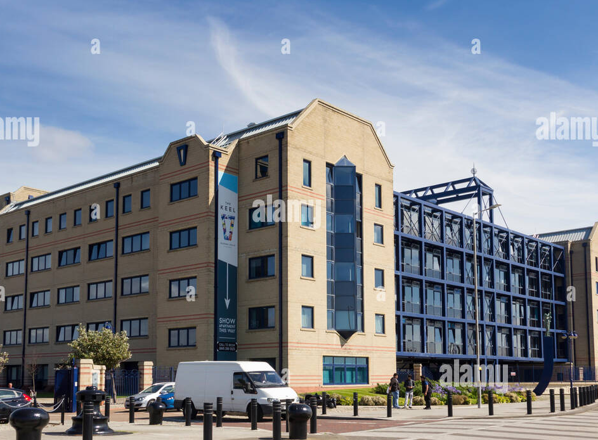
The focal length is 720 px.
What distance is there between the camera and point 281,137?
4105 centimetres

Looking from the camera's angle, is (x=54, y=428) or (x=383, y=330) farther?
(x=383, y=330)

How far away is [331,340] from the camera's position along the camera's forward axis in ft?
138

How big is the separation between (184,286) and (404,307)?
2137 centimetres

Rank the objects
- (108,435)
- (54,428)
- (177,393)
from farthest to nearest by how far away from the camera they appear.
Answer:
(177,393) → (54,428) → (108,435)

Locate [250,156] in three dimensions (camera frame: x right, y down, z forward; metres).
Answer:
(-2.91, -3.79, 42.90)

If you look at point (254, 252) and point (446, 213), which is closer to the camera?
point (254, 252)

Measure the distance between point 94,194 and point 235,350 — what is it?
57.4 feet

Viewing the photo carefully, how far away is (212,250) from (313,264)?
589cm

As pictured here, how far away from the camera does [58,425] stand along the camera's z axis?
2299 centimetres

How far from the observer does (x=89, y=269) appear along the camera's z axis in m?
50.5

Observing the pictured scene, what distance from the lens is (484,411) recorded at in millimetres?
30722

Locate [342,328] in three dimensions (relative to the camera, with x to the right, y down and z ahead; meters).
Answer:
(2.56, 6.45, 42.47)

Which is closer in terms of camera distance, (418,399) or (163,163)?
(418,399)

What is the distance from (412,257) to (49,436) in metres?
44.3

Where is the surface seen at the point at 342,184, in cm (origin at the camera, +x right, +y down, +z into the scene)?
(267, -215, 4411)

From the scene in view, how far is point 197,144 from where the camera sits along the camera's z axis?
4296 cm

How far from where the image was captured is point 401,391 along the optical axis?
41.5 meters

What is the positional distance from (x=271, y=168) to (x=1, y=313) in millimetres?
30006

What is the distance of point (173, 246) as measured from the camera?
43.6m

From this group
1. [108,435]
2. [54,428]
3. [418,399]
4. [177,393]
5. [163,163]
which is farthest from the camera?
[163,163]

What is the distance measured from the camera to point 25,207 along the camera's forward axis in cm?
5787

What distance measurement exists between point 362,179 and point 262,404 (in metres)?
23.6
